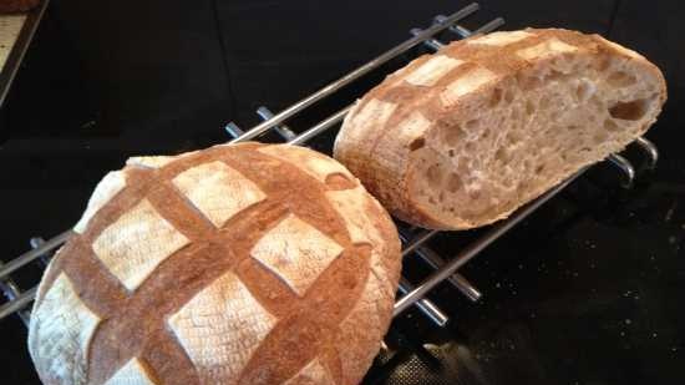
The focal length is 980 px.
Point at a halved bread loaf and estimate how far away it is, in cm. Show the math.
Location: (497, 123)
Opposite edges: (348, 166), (659, 74)
Apparent size = √((659 − 348)² + (166 − 74)²) = 324 px
Real size ≈ 21.5 cm
Depth = focal length × real size ÷ apparent size = 980 × 21.5 ÷ 324 = 65.0 cm
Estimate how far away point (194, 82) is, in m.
0.845
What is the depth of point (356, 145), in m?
0.639
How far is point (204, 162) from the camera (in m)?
0.591
